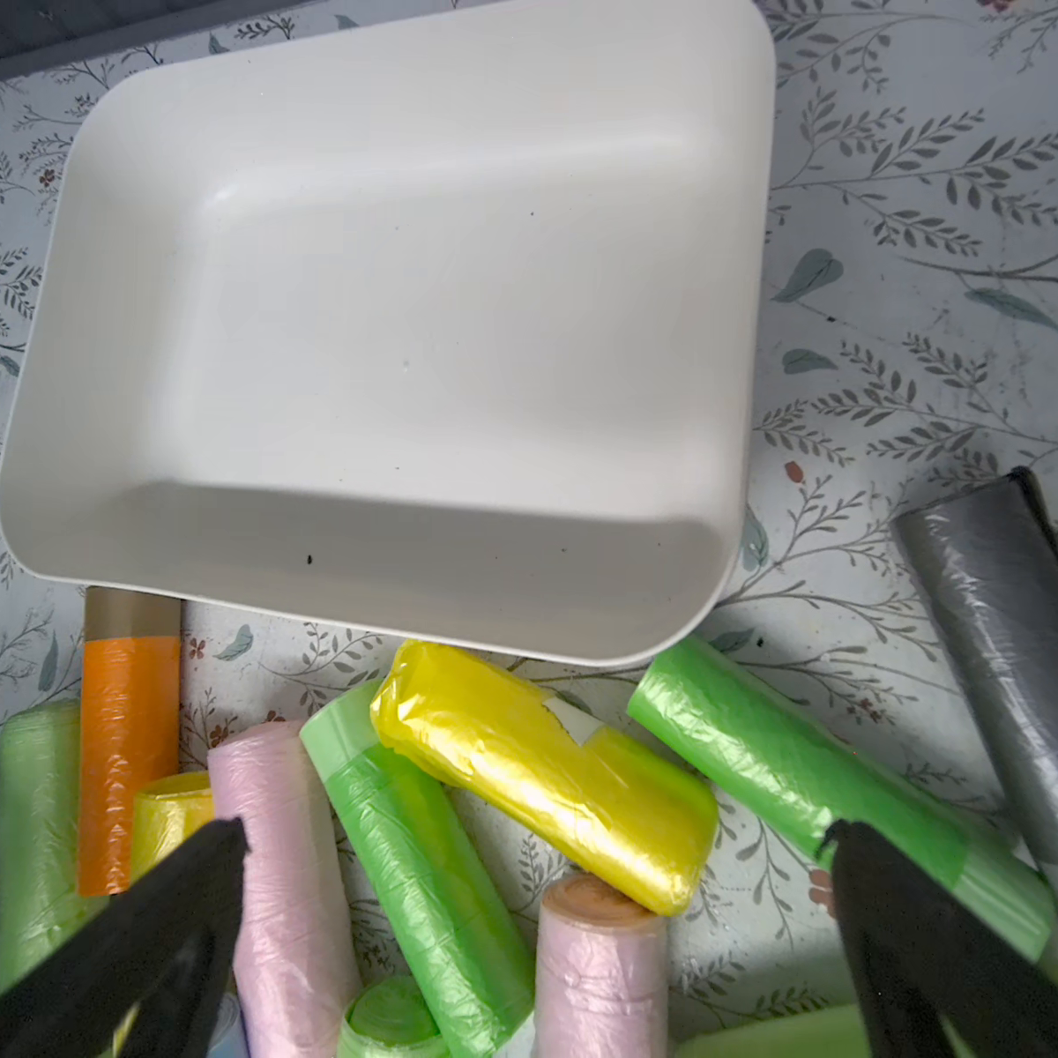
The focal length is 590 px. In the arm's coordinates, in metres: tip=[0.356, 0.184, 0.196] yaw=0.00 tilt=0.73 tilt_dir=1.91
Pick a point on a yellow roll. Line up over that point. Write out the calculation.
Yellow roll: at (501, 740)
Going straight down, the gripper lands at: (654, 739)
Offset right in the picture: about -0.060 m
Offset up in the picture: about 0.000 m
Picture right, in the arm's axes = (cos(yaw), sin(yaw)) = (cos(0.00), sin(0.00)) = (1.000, 0.000)
Picture up, in the arm's axes = (-sin(yaw), cos(yaw)) = (0.000, 1.000)
Move = offset right * picture right + offset up * picture up = -0.060 * (1.000, 0.000) + 0.000 * (0.000, 1.000) = (-0.060, 0.000) m
New position = tip + move = (0.356, 0.184) + (-0.060, 0.000) = (0.296, 0.184) m
Distance to move = sqrt((-0.060)^2 + 0.000^2) = 0.060 m
Lined up before the move (within 0.02 m)? 0.060 >= 0.02, so no
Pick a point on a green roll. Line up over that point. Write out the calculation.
Green roll: at (706, 707)
Going straight down, the gripper lands at: (654, 739)
Offset right in the picture: about 0.021 m
Offset up in the picture: about 0.013 m
Picture right, in the arm's axes = (cos(yaw), sin(yaw)) = (cos(0.00), sin(0.00)) = (1.000, 0.000)
Picture up, in the arm's axes = (-sin(yaw), cos(yaw)) = (0.000, 1.000)
Move = offset right * picture right + offset up * picture up = 0.021 * (1.000, 0.000) + 0.013 * (0.000, 1.000) = (0.021, 0.013) m
New position = tip + move = (0.356, 0.184) + (0.021, 0.013) = (0.377, 0.197) m
Distance to move = sqrt(0.021^2 + 0.013^2) = 0.025 m
Lined up before the move (within 0.02 m)? 0.025 >= 0.02, so no
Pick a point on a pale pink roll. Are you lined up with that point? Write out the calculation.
Pale pink roll: at (600, 989)
Going straight down, the gripper lands at: (654, 739)
Offset right in the picture: about -0.021 m
Offset up in the picture: about -0.081 m
Picture right, in the arm's axes = (cos(yaw), sin(yaw)) = (cos(0.00), sin(0.00)) = (1.000, 0.000)
Picture up, in the arm's axes = (-sin(yaw), cos(yaw)) = (0.000, 1.000)
Move = offset right * picture right + offset up * picture up = -0.021 * (1.000, 0.000) + (-0.081) * (0.000, 1.000) = (-0.021, -0.081) m
New position = tip + move = (0.356, 0.184) + (-0.021, -0.081) = (0.335, 0.103) m
Distance to move = sqrt((-0.021)^2 + (-0.081)^2) = 0.084 m
Lined up (within 0.02 m)? 0.084 >= 0.02, so no
